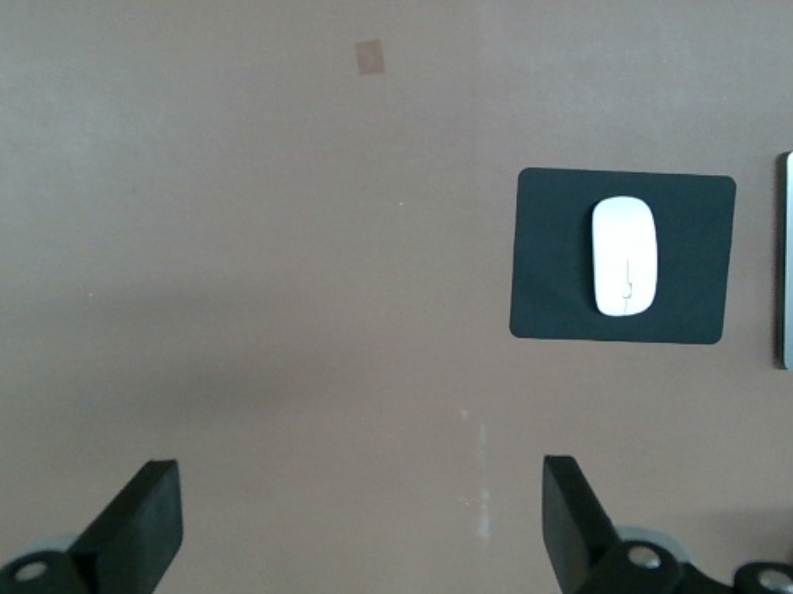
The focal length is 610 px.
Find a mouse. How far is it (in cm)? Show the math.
Position in the image: (624, 237)
Endpoints: (624, 196), (624, 315)
Apparent size = 315 - 196 = 119 px
Actual size ≈ 11.1 cm
Depth = focal length · actual size / apparent size = 610 · 11.1 / 119 = 56.9 cm
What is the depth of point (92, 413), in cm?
59.1
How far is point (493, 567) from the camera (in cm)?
61.0
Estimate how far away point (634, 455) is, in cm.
59.9
